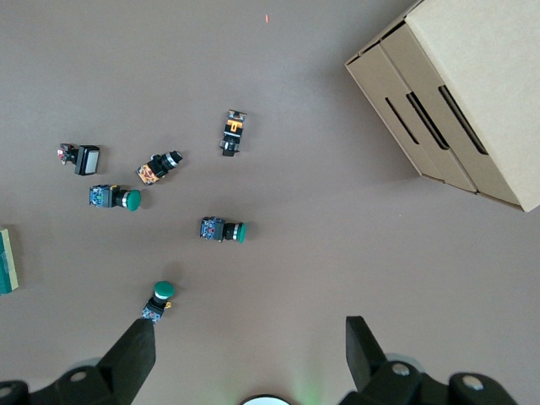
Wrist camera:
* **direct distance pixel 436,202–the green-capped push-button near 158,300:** 55.0 cm
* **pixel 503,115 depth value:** 31.8 cm
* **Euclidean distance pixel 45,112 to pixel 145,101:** 17.2 cm
